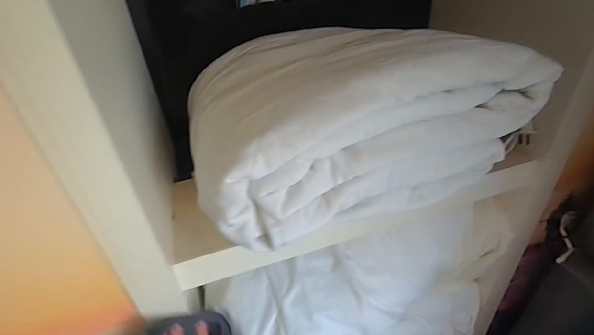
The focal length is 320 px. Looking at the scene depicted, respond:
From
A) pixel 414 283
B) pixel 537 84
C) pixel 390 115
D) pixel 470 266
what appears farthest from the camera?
pixel 470 266

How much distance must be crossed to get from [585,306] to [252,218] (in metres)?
0.556

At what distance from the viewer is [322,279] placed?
0.446 meters

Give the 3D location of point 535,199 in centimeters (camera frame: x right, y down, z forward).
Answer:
(36.8, 5.0, 49.5)

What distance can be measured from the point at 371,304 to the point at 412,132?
0.830 ft

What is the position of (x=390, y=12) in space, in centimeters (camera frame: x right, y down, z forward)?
(20.0, -33.3, 69.5)

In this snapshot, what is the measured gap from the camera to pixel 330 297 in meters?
0.439

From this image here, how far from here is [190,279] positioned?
0.390m

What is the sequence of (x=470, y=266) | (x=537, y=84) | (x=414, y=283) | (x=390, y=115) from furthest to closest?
(x=470, y=266), (x=414, y=283), (x=537, y=84), (x=390, y=115)

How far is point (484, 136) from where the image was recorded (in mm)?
375

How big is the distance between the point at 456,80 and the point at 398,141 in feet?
0.272

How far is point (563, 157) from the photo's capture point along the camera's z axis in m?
0.451

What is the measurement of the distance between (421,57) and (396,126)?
71 millimetres

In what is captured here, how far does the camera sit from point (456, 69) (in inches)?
12.81

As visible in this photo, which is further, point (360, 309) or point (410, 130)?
point (360, 309)

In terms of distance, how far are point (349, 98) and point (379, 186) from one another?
0.368 feet

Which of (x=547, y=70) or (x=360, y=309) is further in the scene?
(x=360, y=309)

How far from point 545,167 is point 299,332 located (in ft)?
1.371

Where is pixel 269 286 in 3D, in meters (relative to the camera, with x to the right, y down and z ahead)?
(-0.038, 0.165, 0.447)

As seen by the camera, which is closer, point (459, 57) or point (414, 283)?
point (459, 57)

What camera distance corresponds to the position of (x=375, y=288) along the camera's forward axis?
1.528 feet

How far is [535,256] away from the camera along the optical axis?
0.625m

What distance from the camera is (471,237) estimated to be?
549mm
